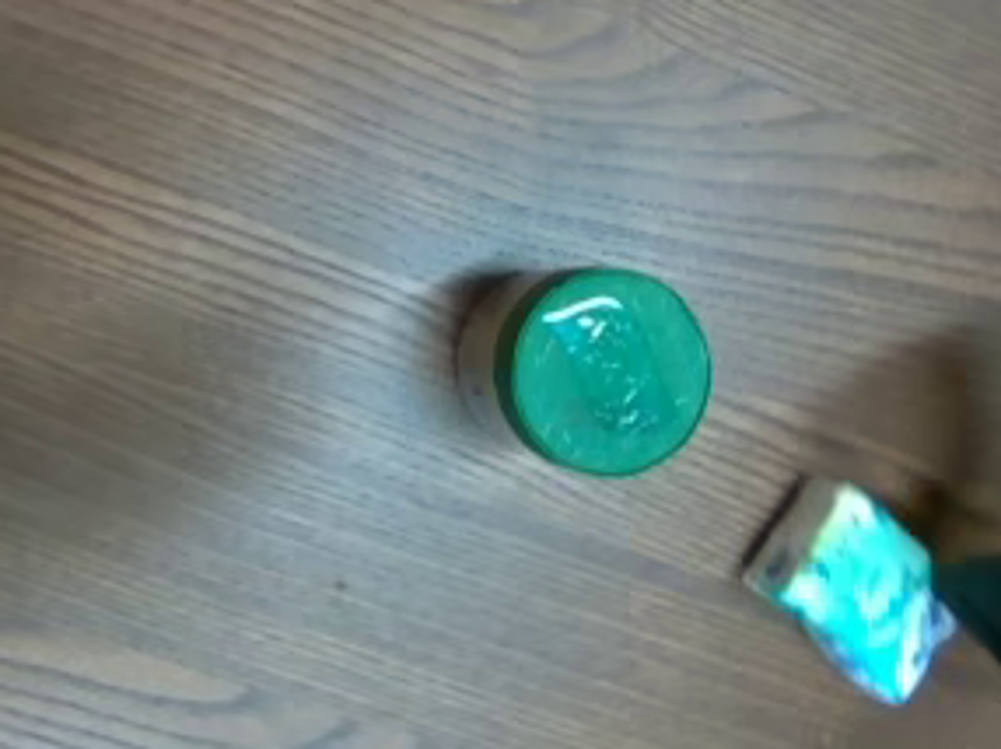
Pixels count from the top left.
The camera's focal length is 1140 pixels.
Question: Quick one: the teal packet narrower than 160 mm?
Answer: Yes

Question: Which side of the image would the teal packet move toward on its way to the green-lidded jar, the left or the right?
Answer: Left

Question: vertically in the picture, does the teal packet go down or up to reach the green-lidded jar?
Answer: Up

